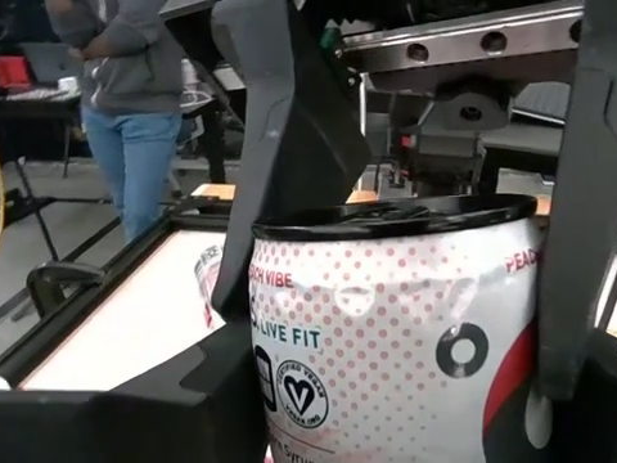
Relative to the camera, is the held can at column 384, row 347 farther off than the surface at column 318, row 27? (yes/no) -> no
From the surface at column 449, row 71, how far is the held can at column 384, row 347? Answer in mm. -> Approximately 91 millimetres.
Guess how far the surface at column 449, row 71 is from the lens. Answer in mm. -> Close to 116 millimetres.
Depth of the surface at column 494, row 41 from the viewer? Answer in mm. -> I'd say 106 millimetres.
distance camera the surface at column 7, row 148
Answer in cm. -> Roughly 245.3 centimetres.
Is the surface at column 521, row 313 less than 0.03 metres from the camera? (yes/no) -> no
